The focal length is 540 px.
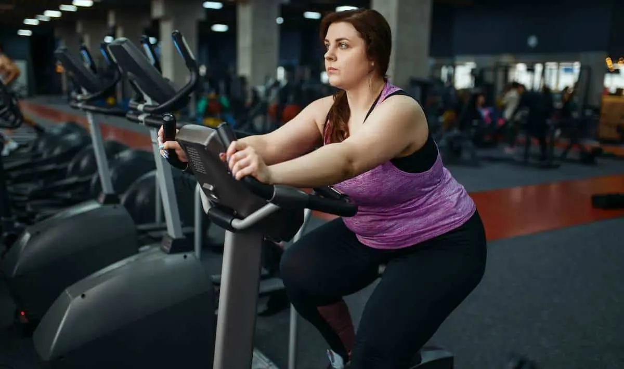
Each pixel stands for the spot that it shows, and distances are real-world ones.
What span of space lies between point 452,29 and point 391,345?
17.0 metres

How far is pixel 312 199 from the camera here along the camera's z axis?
3.64 feet

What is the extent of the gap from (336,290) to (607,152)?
9.34 meters

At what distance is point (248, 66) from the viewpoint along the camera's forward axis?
44.4ft

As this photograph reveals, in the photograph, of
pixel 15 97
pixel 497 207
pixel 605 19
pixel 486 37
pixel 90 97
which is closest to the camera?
pixel 90 97

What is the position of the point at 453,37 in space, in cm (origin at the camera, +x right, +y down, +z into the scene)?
(440, -457, 1678)

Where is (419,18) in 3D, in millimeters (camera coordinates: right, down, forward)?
(1873, -2894, 9438)

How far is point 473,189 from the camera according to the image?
5965mm

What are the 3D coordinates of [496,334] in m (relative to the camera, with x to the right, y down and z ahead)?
(0.84, 0.68, 2.46)

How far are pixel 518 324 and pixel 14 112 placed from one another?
3.67 m

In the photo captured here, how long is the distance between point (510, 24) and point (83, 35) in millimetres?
17115

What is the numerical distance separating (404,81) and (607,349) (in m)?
7.59

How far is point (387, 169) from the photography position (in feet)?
4.55

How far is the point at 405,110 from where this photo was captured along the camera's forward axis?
1312 millimetres

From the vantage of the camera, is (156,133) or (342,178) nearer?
(342,178)

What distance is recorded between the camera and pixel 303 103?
9648 mm

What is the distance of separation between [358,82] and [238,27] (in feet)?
43.4

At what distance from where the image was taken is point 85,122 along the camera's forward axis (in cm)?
1237

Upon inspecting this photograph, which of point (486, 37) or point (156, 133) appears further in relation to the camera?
point (486, 37)

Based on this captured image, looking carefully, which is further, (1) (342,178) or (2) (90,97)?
(2) (90,97)

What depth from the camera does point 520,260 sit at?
3.52 meters

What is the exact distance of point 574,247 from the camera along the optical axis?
380 centimetres

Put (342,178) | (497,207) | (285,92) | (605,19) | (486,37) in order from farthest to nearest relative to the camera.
(486,37) → (605,19) → (285,92) → (497,207) → (342,178)
